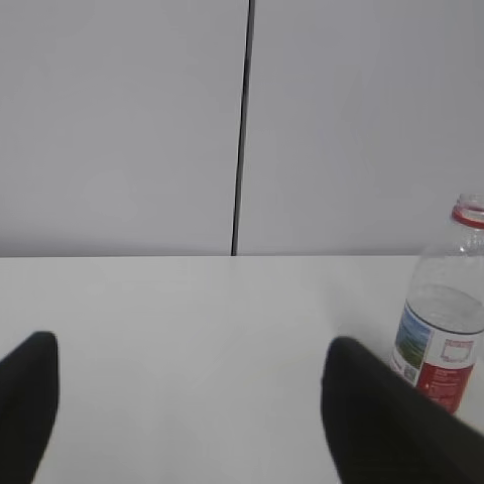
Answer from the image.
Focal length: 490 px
**How far is it, along the gripper's heading, from the fingertips to the bottle? (in centimetres)**
About 23.2 centimetres

**Operator question: is the bottle to the gripper's left in this view? Return a boolean.**
False

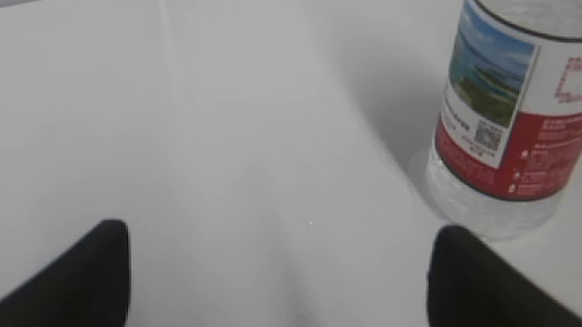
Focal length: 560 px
**How far is it, along the gripper's heading, from the fingertips to the bottle @ <539, 62>? (in centimetres)**
About 8.9 centimetres

**Operator question: is the bottle @ <539, 62> to the gripper's left in this view? Return a boolean.**
False

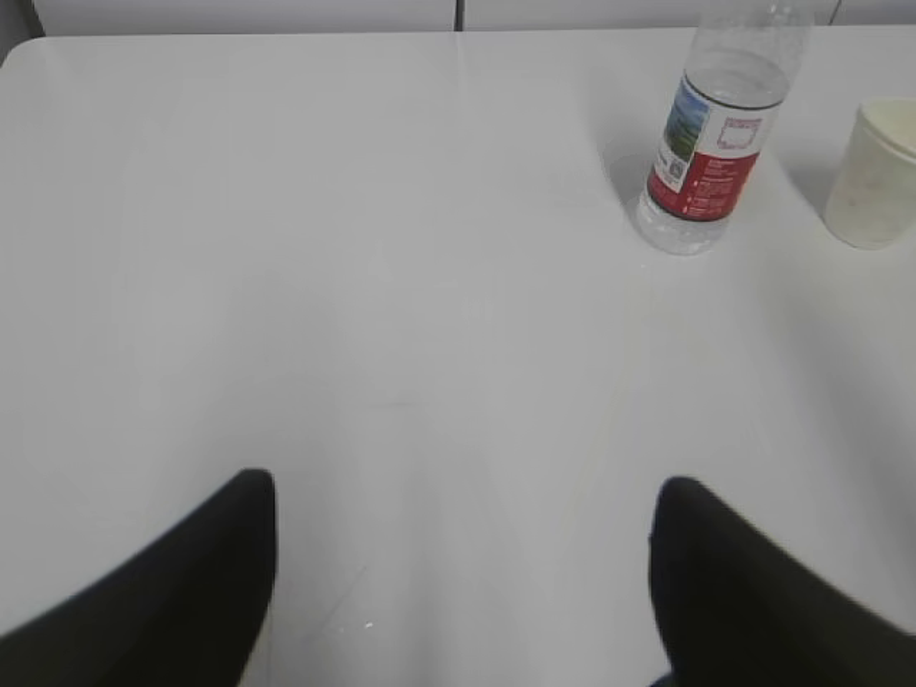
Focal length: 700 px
**How far is it, along the gripper's heading, from the fingertips to the cup? (in centimetres)**
About 35.9 centimetres

**Operator question: is the cup to the gripper's left in this view? Return a boolean.**
False

